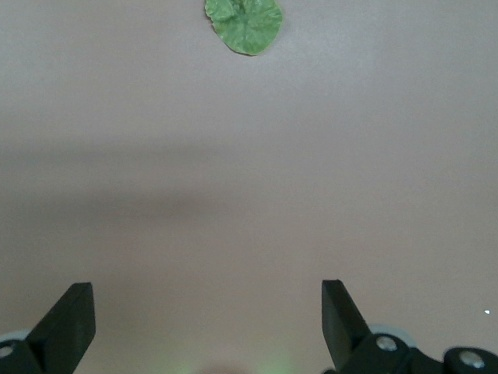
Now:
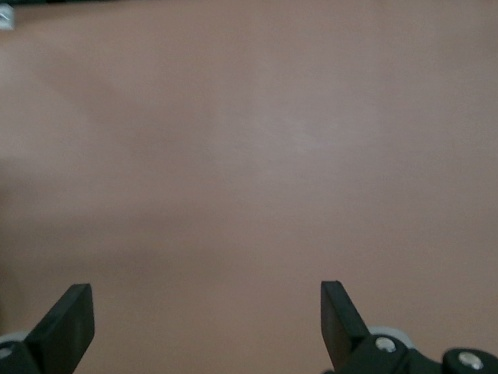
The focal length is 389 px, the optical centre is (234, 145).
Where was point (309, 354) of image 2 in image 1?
[212, 219]
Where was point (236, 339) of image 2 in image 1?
[141, 199]
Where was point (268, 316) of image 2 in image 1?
[174, 180]
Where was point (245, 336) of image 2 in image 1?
[150, 197]
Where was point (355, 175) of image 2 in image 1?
[277, 41]
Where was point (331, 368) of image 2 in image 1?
on the gripper
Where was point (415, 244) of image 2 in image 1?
[333, 121]
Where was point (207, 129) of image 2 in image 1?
out of view
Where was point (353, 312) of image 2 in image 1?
on the gripper
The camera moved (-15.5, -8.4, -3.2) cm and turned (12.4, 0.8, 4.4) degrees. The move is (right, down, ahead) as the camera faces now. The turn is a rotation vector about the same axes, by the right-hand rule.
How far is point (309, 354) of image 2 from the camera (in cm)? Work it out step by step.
In image 1: (212, 219)
Lens distortion: small
Corrected for the turn = (212, 219) rotated by (-12.4, -0.8, -4.4) degrees = (214, 313)
Parallax in x = 214 - 309 = -95 px
Pixels from centre = 214 - 234 = -20 px
Depth = (focal length * move right - pixels from centre * move ahead) / parallax = (389 * (-15.5) - (-20) * (-3.2)) / (-95) = (-6029.5 - 64) / (-95) = -6093.5 / (-95) = 64.1 cm
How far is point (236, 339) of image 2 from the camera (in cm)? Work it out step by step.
In image 1: (141, 199)
Lens distortion: small
Corrected for the turn = (141, 199) rotated by (-12.4, -0.8, -4.4) degrees = (138, 297)
Parallax in x = 138 - 236 = -98 px
Pixels from centre = 138 - 234 = -96 px
Depth = (focal length * move right - pixels from centre * move ahead) / parallax = (389 * (-15.5) - (-96) * (-3.2)) / (-98) = (-6029.5 - 307.2) / (-98) = -6336.7 / (-98) = 64.7 cm
